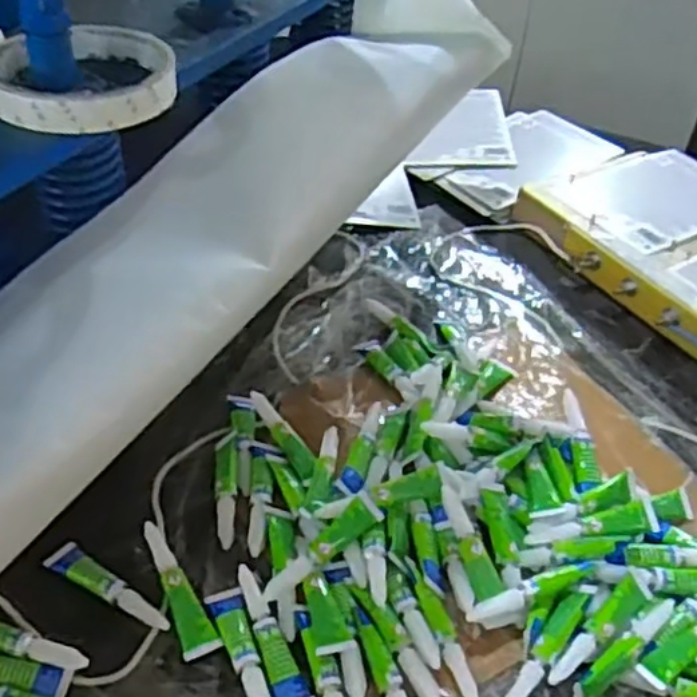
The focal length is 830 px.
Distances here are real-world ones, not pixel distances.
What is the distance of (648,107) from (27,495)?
94.56 inches

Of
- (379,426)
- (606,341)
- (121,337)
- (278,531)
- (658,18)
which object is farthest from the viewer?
(658,18)

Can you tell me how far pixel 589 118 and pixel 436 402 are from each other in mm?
2156

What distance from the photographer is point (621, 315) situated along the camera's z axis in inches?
26.71

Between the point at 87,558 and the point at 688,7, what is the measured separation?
7.452 feet

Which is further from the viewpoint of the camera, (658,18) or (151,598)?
(658,18)

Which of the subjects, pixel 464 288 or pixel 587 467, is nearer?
pixel 587 467

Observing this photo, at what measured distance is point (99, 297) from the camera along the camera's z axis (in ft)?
1.257

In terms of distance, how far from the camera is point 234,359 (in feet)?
1.998

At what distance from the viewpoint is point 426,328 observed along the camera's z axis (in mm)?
649

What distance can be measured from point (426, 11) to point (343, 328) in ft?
0.794

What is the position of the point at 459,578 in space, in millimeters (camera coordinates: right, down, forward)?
(60, 125, 453)

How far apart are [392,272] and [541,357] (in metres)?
0.150

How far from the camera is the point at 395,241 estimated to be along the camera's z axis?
2.422ft

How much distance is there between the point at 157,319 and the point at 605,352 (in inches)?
15.08

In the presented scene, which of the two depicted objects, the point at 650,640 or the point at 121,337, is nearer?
the point at 121,337

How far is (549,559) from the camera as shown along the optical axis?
18.46 inches

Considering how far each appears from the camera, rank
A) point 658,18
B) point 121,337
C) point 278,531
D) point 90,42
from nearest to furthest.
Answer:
point 121,337, point 90,42, point 278,531, point 658,18

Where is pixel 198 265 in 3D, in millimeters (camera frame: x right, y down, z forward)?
(-75, -41, 414)

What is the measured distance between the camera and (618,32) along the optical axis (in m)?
2.325

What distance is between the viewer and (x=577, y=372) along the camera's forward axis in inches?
24.20

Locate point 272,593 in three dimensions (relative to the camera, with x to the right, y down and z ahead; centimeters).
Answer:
(-4.1, 13.3, 44.9)

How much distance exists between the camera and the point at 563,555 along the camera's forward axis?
46.8 cm
